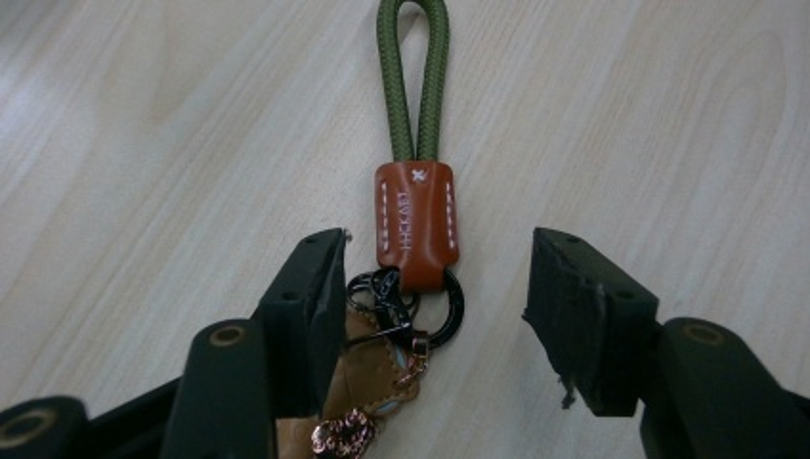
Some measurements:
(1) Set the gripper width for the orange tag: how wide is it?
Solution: 2.3 cm
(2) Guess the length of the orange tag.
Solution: 3.8 cm
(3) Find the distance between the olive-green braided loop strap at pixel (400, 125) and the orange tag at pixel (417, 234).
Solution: 3.6 cm
